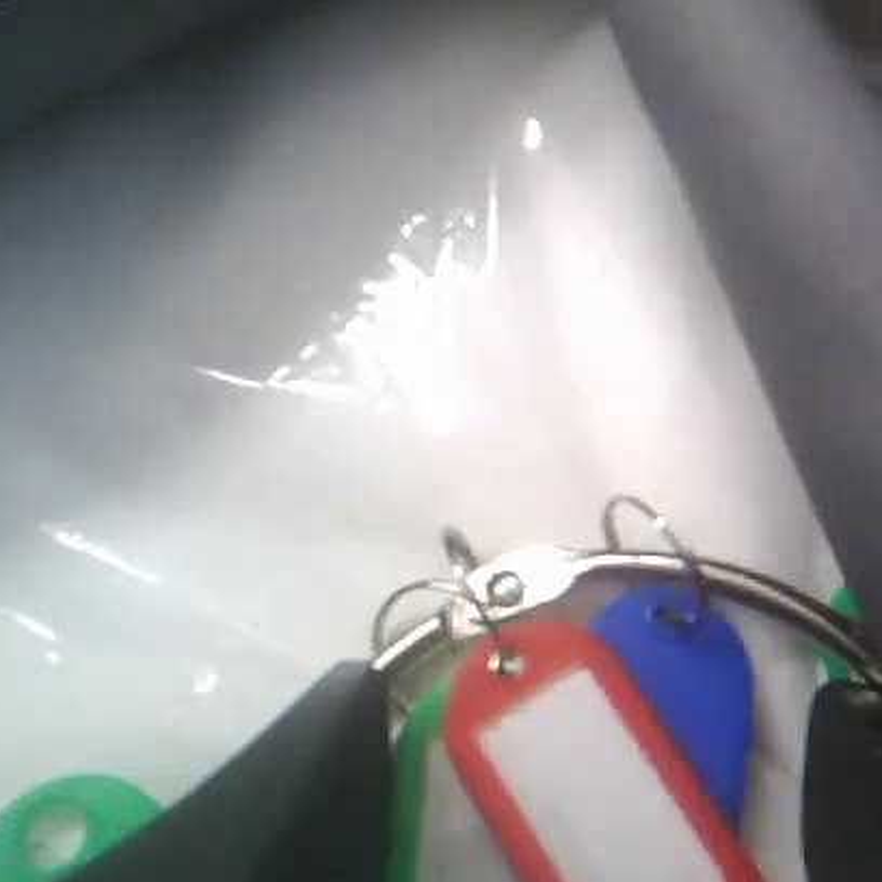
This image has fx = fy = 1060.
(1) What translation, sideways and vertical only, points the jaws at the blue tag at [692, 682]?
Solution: right 1.1 centimetres and up 0.6 centimetres
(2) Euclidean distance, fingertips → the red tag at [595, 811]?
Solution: about 0.7 centimetres
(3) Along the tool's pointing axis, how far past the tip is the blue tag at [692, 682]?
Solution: about 0.6 centimetres
